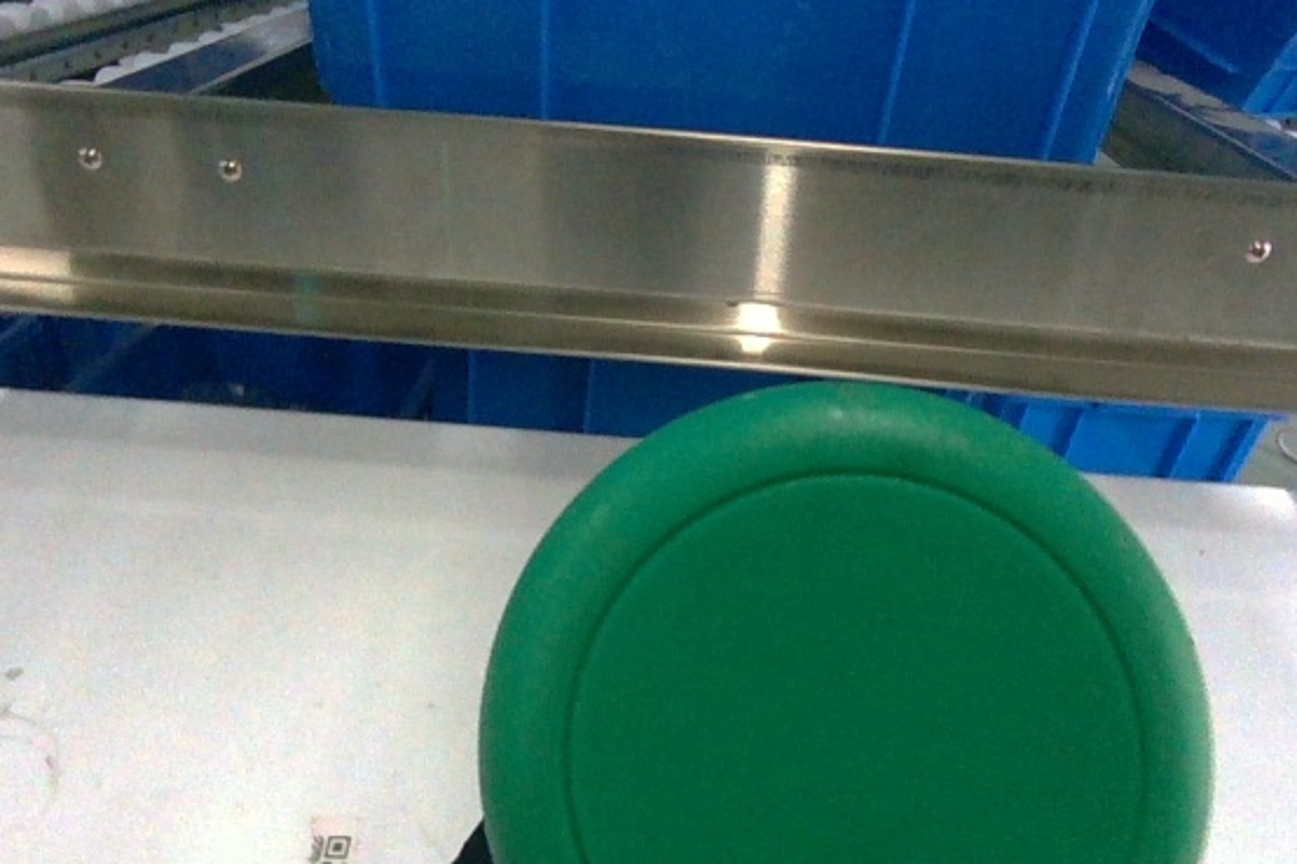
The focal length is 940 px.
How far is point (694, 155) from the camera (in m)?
0.342
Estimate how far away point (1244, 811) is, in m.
0.369
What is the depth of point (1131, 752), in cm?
6.4
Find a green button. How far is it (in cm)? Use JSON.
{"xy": [848, 712], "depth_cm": 6.5}
